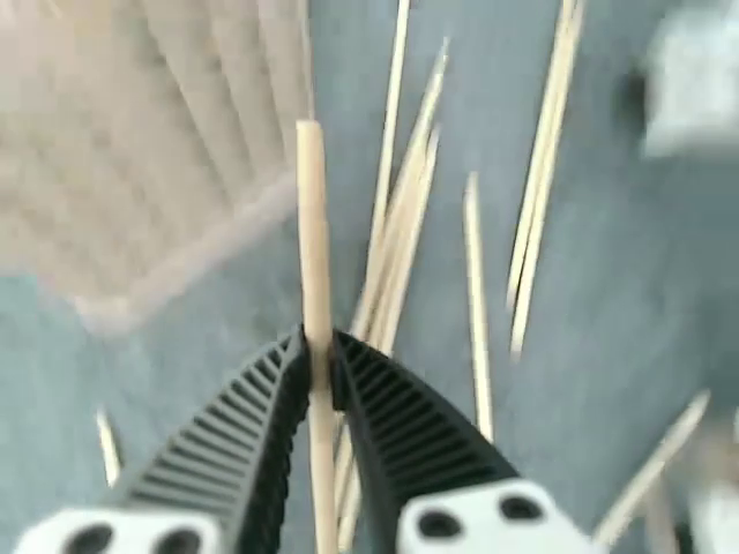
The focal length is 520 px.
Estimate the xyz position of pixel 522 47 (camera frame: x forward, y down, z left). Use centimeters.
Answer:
(27.2, -11.6, -8.5)

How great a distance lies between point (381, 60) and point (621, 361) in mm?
186

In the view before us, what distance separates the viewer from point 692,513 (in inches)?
9.19

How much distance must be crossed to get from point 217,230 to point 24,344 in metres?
0.095

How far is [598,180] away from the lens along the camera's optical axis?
0.863 feet

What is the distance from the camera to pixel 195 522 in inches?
2.78

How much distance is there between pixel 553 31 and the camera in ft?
0.901

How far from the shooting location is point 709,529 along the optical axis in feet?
0.755

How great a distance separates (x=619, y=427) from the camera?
0.788 feet

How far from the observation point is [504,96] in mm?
268

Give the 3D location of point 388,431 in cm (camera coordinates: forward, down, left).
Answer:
(9.5, 2.9, -0.6)

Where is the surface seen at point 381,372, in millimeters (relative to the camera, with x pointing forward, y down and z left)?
(112, 22, -5)

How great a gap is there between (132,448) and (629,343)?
22.9 cm

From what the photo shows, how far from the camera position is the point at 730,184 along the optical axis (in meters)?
0.268

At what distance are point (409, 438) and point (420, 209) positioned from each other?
17.3 centimetres

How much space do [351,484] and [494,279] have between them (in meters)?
0.113

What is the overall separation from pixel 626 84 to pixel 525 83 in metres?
0.053

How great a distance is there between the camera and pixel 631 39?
27.7 cm
